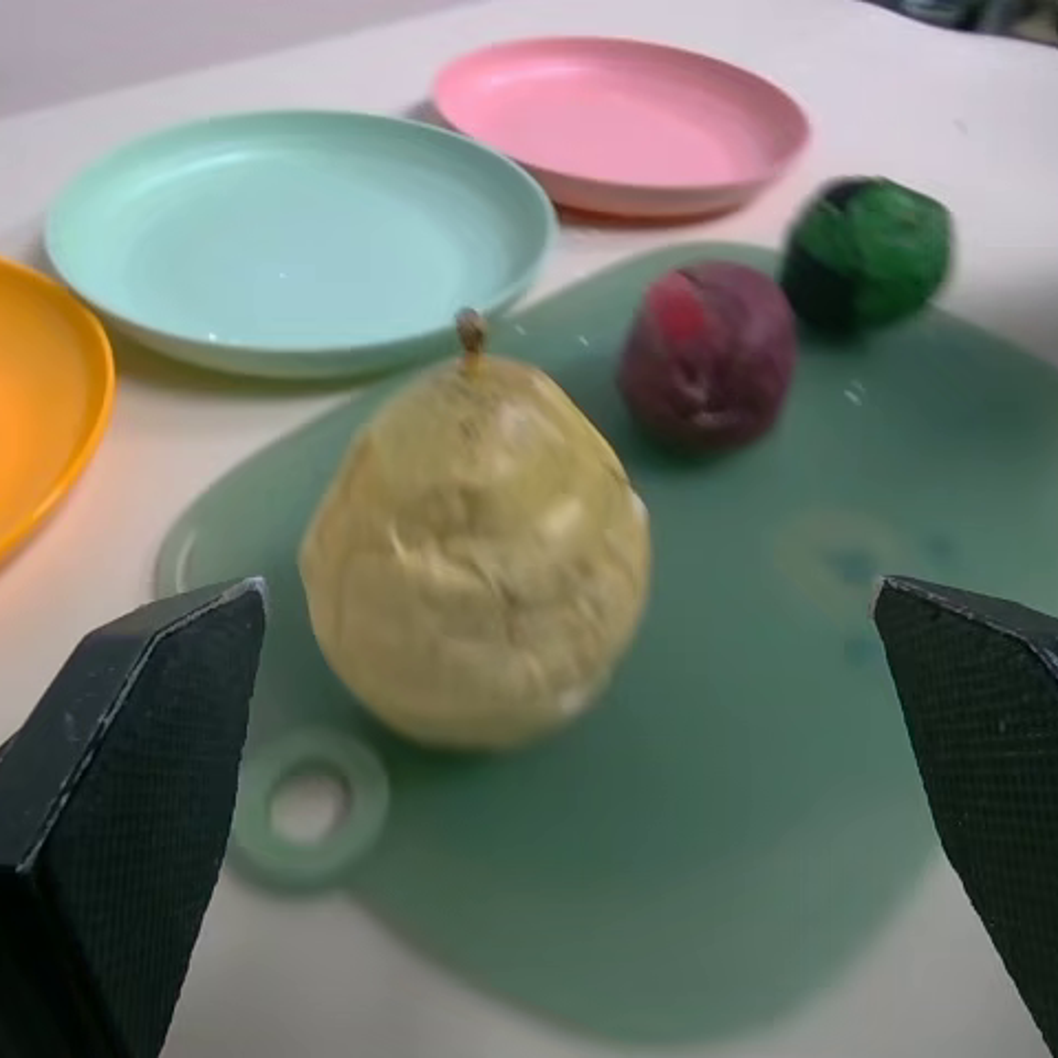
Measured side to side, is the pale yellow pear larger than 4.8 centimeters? yes
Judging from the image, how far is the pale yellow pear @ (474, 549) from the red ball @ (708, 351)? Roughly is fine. 12 centimeters or so.
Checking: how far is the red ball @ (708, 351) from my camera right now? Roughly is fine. About 24 centimeters.
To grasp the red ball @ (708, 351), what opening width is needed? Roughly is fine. About 5 centimeters across.
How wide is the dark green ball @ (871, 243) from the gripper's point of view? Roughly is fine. Just about 5 centimeters.
